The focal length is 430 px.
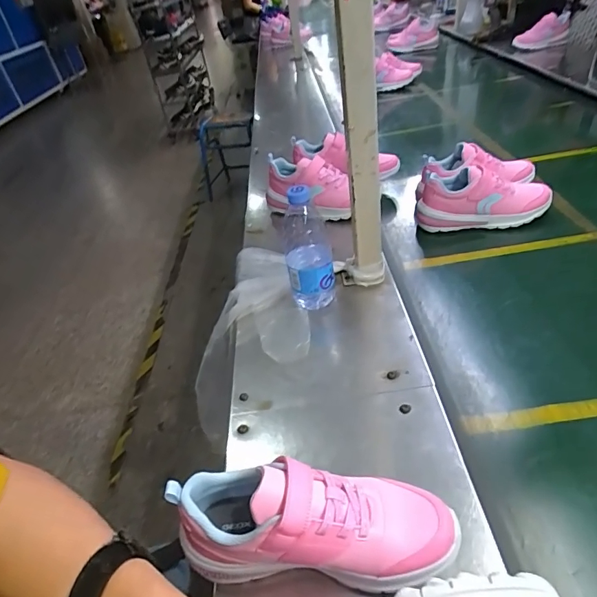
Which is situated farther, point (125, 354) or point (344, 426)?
point (125, 354)

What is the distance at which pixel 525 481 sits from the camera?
47.4 cm

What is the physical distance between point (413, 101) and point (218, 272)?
114.5 centimetres

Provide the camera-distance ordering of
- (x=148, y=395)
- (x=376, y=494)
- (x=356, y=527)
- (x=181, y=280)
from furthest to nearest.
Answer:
1. (x=181, y=280)
2. (x=148, y=395)
3. (x=376, y=494)
4. (x=356, y=527)

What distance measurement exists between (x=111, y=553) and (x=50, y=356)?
1928 millimetres

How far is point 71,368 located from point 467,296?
1.628 meters

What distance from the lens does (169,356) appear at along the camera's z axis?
1.713 metres

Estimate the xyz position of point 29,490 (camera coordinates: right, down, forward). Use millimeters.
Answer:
(-188, 134, 302)

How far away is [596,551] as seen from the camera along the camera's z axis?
41.6 cm

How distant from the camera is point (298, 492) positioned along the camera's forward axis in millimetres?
372

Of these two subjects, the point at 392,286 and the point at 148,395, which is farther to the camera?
the point at 148,395

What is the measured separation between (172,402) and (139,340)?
45.9 centimetres

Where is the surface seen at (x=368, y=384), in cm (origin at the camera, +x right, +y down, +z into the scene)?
(9.4, 11.5, 58.1)

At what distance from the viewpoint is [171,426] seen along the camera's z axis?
1.439 m

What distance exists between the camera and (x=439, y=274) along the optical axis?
800mm

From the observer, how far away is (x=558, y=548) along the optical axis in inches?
16.66

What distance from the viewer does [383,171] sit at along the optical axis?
41.06 inches

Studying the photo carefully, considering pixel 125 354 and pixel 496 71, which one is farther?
pixel 496 71

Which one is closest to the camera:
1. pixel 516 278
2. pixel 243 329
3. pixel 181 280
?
pixel 243 329

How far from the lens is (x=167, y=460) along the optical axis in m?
1.364

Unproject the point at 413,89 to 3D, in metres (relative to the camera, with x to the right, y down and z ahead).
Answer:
(0.464, -0.841, 1.748)

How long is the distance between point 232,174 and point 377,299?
229.6 centimetres

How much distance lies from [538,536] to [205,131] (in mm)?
2409
